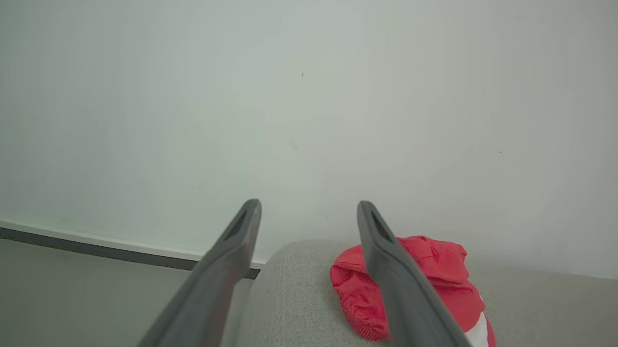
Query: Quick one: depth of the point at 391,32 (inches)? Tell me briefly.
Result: The camera is separated from the point at 391,32 by 20.9 in.
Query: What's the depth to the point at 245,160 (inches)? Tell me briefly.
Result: Seen from the camera, the point at 245,160 lies at a depth of 24.0 in.
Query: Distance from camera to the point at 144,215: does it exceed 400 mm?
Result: Yes
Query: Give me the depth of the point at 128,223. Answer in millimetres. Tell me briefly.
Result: From the lens, the point at 128,223 is about 649 mm away.
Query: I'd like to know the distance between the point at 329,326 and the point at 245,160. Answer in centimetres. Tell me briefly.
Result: The distance of the point at 329,326 from the point at 245,160 is about 44.2 cm.
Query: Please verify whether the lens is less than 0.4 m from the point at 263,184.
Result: No
